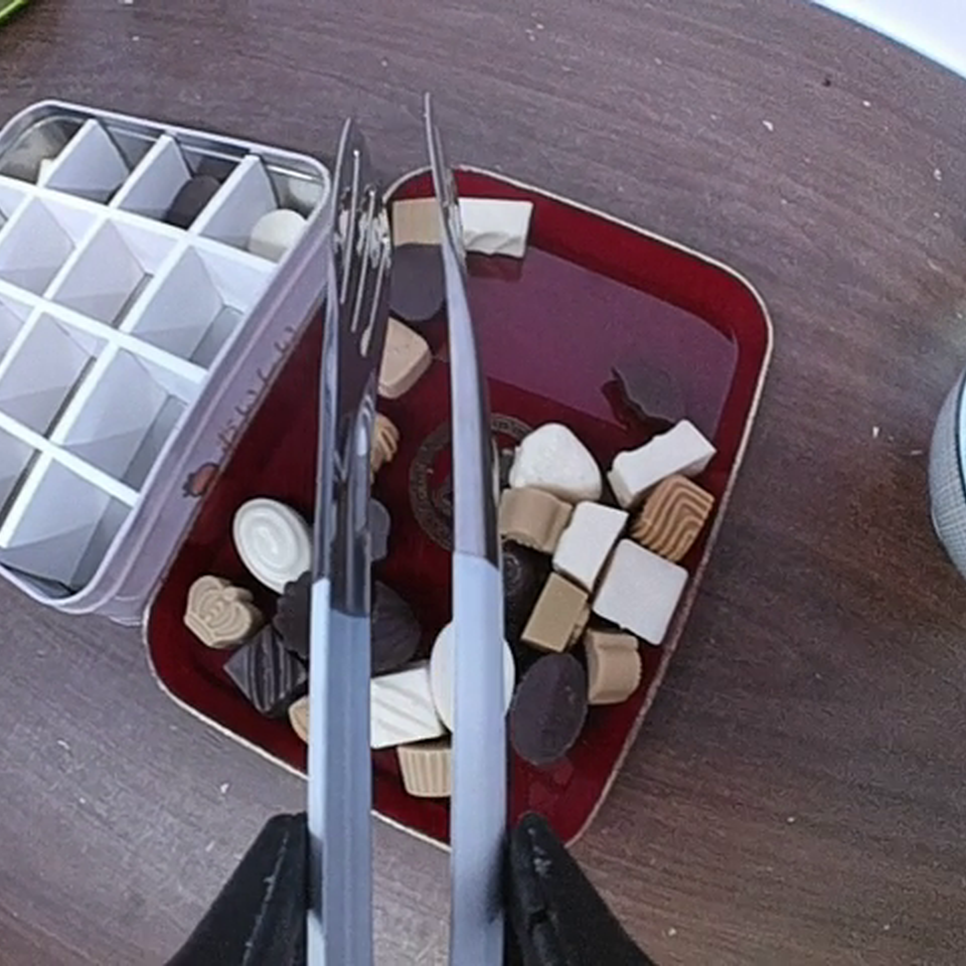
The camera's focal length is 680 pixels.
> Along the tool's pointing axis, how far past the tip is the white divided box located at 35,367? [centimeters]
roughly 17.3 cm
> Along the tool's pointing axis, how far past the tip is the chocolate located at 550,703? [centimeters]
roughly 9.9 cm
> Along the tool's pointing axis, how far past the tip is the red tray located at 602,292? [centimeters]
roughly 21.2 cm
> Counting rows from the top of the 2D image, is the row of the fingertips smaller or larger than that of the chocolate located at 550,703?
larger
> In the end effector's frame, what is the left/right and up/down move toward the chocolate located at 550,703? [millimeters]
right by 48 mm / down by 63 mm
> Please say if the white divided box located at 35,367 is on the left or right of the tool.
left
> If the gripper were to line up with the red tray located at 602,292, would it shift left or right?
right
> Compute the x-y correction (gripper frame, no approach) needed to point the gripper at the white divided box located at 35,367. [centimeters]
left by 14.3 cm / up by 3.0 cm
